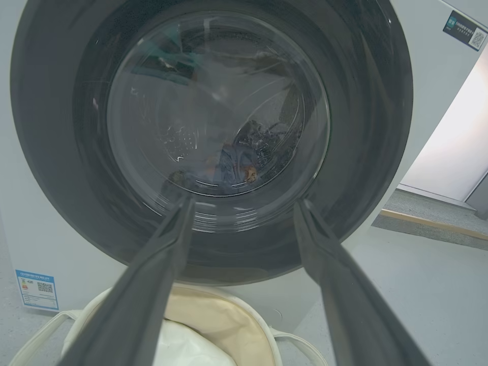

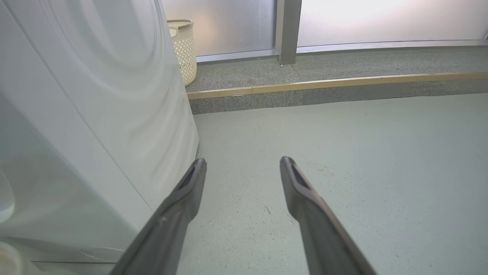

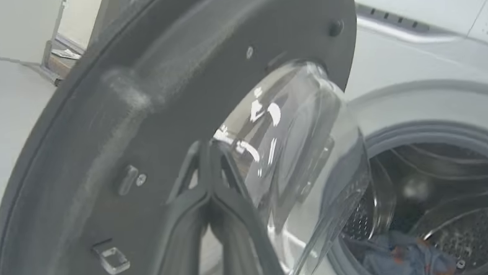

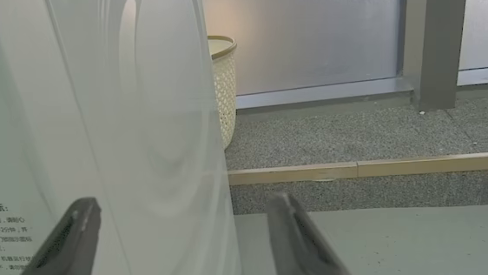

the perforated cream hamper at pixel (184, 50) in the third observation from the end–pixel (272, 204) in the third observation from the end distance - 71.9 centimeters.
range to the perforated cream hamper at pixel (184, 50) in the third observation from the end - 80.9 centimeters.
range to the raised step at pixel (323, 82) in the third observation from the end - 90.0 centimeters.
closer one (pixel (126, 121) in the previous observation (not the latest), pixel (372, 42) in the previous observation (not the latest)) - Pixel (126, 121) in the previous observation (not the latest).
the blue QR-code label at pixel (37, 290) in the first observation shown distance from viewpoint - 48.0 centimeters.
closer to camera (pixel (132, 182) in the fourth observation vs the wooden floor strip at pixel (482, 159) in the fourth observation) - Pixel (132, 182) in the fourth observation.
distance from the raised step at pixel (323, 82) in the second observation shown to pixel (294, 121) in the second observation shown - 24.3 centimeters.
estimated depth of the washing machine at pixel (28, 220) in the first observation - 39.0 centimeters.
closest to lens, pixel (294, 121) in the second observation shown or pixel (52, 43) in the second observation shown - Pixel (52, 43) in the second observation shown.
